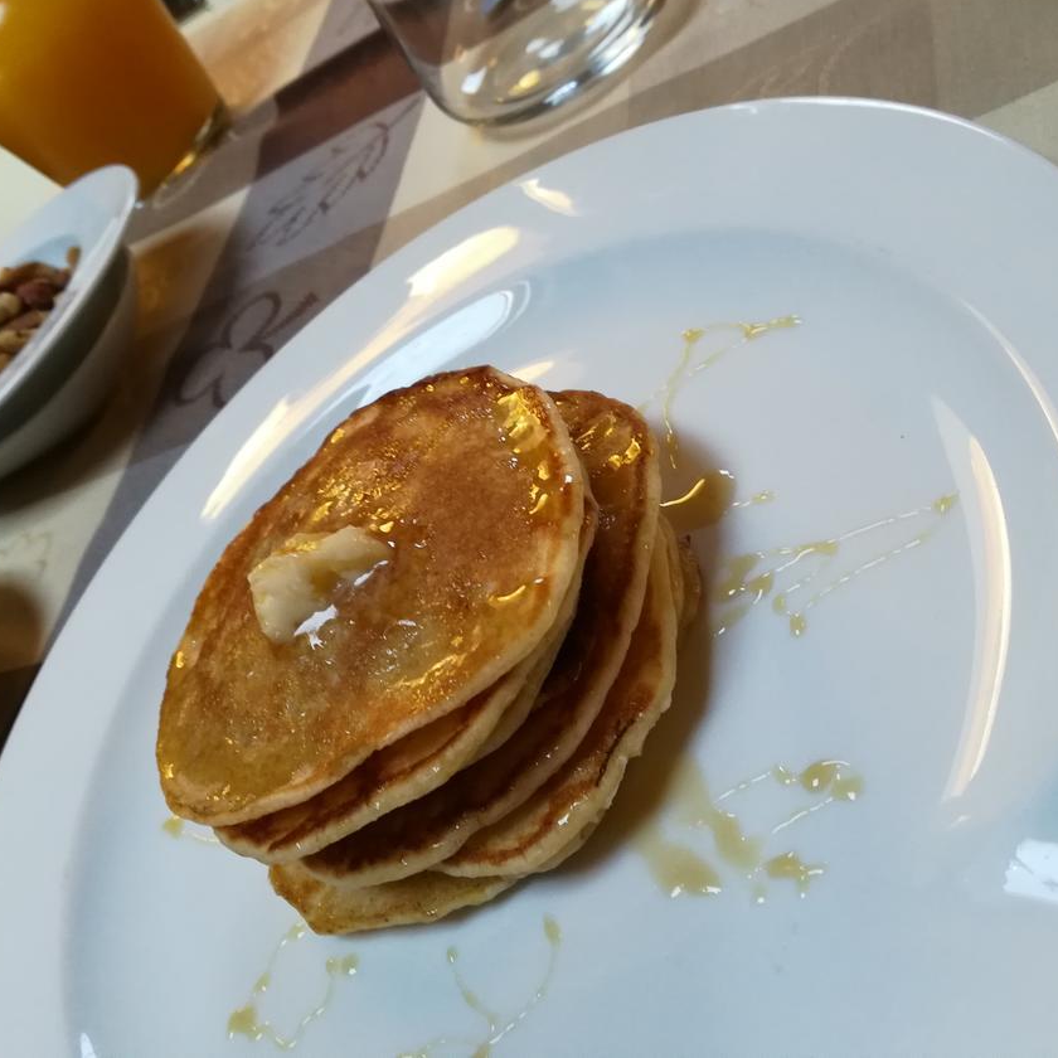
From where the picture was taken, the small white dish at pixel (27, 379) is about 0.407 m away.
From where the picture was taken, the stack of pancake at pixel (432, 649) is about 0.257 m away.
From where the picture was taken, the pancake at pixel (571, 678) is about 0.267 m away.
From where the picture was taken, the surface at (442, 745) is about 0.255 m away.
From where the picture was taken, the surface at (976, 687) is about 0.236 m away.
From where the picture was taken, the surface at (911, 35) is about 0.323 m away.
